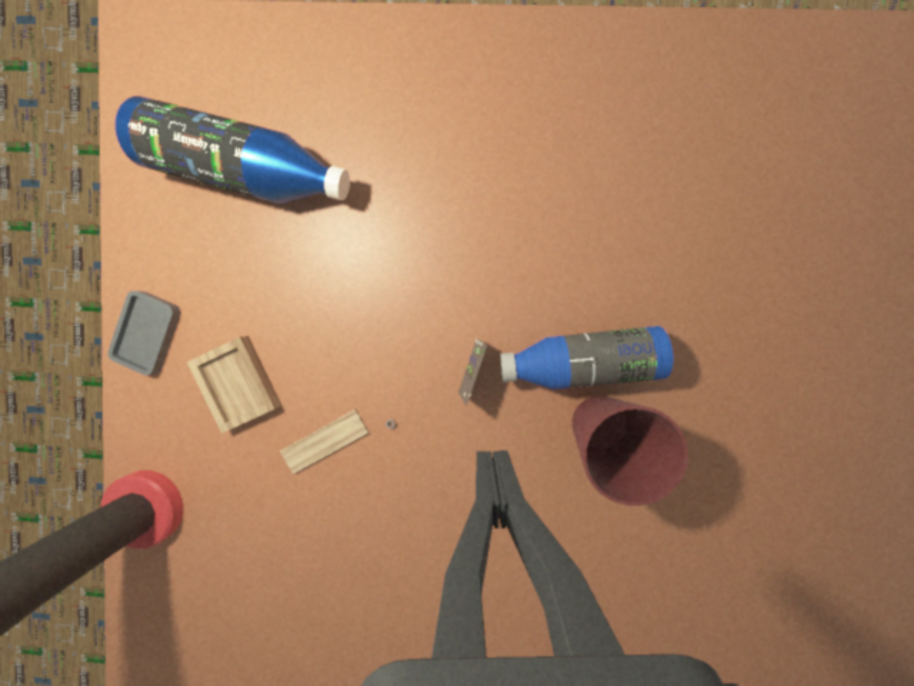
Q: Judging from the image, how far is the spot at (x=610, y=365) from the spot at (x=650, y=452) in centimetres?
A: 9.3
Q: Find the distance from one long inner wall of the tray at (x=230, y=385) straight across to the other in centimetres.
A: 5.3
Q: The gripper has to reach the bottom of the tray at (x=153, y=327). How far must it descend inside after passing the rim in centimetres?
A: 0.8
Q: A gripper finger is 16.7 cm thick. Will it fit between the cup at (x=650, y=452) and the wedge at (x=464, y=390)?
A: No
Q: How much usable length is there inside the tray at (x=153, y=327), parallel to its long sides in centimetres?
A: 7.7
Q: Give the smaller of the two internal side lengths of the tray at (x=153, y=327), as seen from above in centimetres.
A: 4.7
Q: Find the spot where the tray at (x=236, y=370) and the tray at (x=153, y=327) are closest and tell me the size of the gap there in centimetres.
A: 3.7
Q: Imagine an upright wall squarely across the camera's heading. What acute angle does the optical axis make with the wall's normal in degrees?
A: 84
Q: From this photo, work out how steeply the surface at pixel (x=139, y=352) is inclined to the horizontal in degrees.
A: 0
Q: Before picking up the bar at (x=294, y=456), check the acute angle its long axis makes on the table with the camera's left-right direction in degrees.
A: 29
